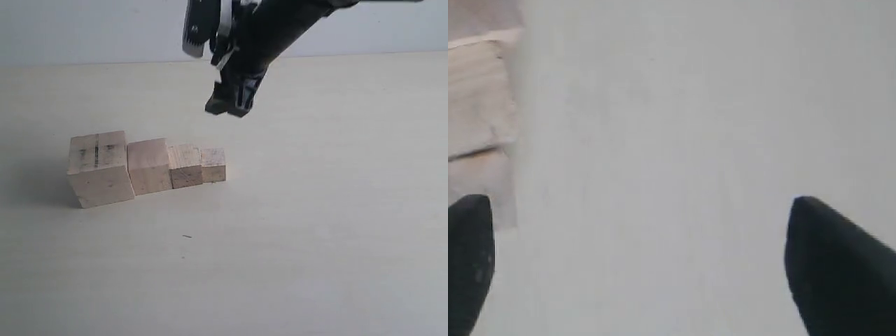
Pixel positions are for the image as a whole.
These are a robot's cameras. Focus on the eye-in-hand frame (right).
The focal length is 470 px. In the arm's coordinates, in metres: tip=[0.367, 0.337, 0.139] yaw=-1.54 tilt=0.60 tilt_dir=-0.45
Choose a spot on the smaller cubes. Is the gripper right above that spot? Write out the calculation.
Smaller cubes: pixel (454, 102)
Spot straight below the gripper: (545, 196)
Offset right in the picture ≈ -0.051 m
Offset up in the picture ≈ 0.045 m
Picture right, in the arm's axes = (cos(yaw), sin(yaw)) = (cos(-1.54), sin(-1.54)) = (0.031, -1.000)
Picture up, in the arm's axes = (-sin(yaw), cos(yaw)) = (1.000, 0.031)
Move = offset right × picture right + offset up × picture up = -0.051 × (0.031, -1.000) + 0.045 × (1.000, 0.031) = (0.043, 0.052) m
Goal = tip + move = (0.367, 0.337) + (0.043, 0.052) = (0.410, 0.389) m
Length of the move = √(0.043² + 0.052²) = 0.067 m
Lined up (within 0.02 m)? 0.067 ≥ 0.02, so no
